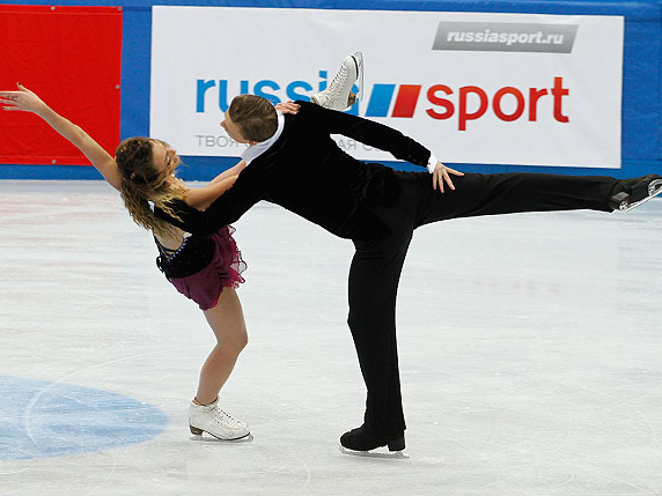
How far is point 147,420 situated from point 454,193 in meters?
1.96

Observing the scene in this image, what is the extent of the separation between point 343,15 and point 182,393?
2066 cm

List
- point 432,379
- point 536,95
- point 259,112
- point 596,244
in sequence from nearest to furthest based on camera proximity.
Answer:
point 259,112
point 432,379
point 596,244
point 536,95

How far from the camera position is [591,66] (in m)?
30.2

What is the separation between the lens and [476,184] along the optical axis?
8.05 meters

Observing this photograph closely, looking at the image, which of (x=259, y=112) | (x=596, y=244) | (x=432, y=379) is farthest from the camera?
(x=596, y=244)

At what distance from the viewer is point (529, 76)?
98.8ft

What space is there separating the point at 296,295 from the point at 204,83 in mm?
15687

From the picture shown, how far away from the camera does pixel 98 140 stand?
31347 mm

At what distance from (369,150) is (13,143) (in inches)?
197

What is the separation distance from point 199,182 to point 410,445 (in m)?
22.8

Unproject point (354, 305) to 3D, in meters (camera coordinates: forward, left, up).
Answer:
(8.33, -0.09, -0.22)

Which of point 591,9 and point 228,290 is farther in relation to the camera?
point 591,9

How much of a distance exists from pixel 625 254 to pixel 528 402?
31.6ft

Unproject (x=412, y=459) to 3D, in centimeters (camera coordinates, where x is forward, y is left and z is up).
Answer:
(841, -31, -80)

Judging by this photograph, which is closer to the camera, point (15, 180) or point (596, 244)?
point (596, 244)

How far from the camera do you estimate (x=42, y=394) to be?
10.0 m

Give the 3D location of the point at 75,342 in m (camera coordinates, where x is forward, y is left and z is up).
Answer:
(12.13, 1.39, -0.52)

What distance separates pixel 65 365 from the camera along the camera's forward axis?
36.5ft

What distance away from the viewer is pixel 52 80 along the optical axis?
102 feet

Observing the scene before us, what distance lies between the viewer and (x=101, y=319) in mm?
13353

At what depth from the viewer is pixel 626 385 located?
34.9 feet

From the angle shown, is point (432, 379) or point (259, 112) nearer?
point (259, 112)
